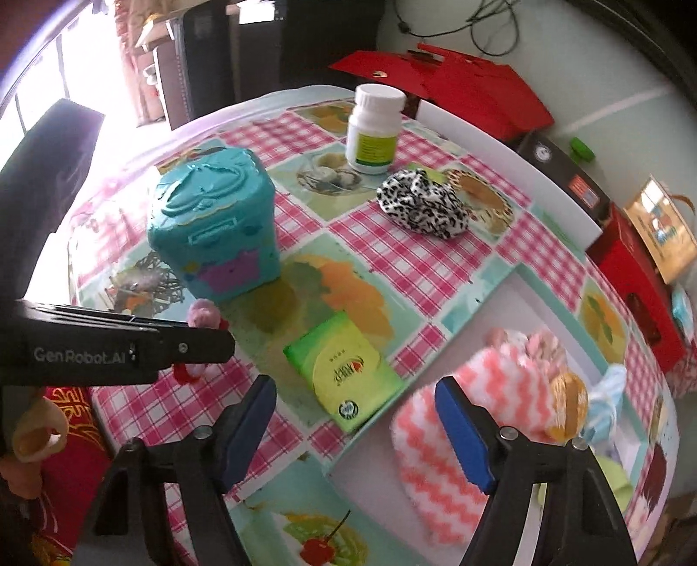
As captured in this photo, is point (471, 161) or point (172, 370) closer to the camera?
point (172, 370)

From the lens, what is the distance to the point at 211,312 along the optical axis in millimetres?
141

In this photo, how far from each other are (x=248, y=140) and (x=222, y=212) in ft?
0.84

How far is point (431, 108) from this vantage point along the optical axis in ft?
1.26

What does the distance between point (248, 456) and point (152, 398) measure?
12.7 cm

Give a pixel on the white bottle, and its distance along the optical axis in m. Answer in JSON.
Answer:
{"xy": [374, 130], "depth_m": 0.228}

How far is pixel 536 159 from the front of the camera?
0.31 m

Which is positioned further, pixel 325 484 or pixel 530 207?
pixel 530 207

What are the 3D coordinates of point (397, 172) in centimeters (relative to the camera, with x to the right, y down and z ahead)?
(5.3, -16.2, 29.2)

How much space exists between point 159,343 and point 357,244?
0.18m

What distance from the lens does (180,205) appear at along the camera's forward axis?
0.380ft

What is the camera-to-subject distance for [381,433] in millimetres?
152

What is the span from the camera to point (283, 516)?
12.1 cm

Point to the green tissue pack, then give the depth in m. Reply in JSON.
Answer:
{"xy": [348, 375], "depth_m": 0.149}

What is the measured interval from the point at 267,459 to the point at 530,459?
0.463ft

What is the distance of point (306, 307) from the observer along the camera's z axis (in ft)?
0.63

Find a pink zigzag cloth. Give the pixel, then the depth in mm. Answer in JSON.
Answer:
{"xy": [480, 392], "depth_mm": 115}

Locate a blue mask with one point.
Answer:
[609, 392]

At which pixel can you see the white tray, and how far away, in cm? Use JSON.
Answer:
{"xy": [488, 313], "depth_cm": 20.4}

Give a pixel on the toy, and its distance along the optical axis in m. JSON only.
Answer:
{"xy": [201, 314], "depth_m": 0.135}

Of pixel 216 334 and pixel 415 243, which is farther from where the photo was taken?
pixel 415 243

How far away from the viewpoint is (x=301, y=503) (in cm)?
12.7

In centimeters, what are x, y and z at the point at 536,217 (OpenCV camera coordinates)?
(25.2, -12.4, 29.1)
